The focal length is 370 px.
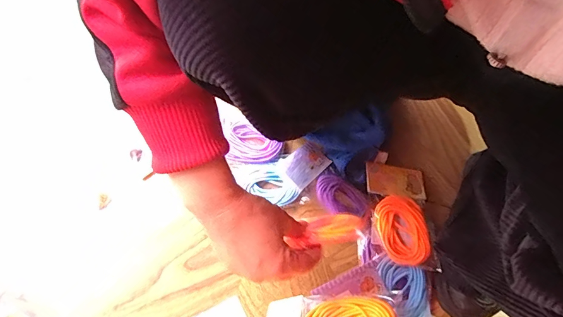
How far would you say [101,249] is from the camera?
50.0 centimetres

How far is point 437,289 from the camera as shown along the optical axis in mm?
494

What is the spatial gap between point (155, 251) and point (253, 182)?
0.162 metres

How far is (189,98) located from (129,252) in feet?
0.985

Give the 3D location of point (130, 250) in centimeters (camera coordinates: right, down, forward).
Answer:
(-20.4, 12.4, 50.1)

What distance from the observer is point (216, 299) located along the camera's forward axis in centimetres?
48.6

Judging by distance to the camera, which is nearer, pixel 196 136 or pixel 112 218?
pixel 196 136

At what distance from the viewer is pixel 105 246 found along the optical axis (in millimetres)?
502

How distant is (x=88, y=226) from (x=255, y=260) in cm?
29.9

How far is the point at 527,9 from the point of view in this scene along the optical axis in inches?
7.52

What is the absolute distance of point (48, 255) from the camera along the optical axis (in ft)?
1.602

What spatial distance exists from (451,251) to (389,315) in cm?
12.1

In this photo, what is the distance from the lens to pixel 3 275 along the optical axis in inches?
18.73

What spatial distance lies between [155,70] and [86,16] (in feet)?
0.193

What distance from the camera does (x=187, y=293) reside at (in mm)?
486

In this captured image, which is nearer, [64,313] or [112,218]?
[64,313]

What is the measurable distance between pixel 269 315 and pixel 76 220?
292 millimetres

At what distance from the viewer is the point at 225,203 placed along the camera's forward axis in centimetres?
31.4

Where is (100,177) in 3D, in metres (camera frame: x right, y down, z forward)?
(-0.258, 0.027, 0.528)

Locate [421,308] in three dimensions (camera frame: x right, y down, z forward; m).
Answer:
(0.182, 0.194, 0.479)
